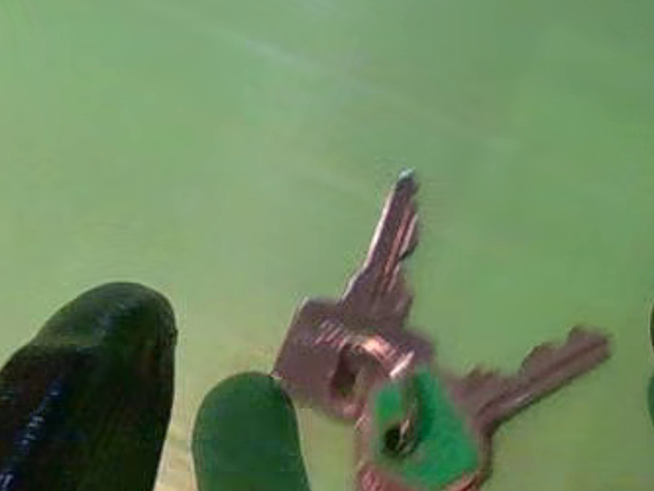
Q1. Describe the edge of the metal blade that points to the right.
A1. It has a jagged, notched edge.

Q2. Quick check: how far is the surface at (x=497, y=12) from the keys @ (x=405, y=380), in centimeters?
A2. Around 8.4 cm.

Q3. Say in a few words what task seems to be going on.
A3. Picking up keys.

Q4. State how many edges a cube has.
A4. A cube has twelve edges.

Q5. What distance separates the keys @ (x=405, y=380) from the camera, in centimeters?
A5. Around 12.6 cm.

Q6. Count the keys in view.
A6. There are two keys.

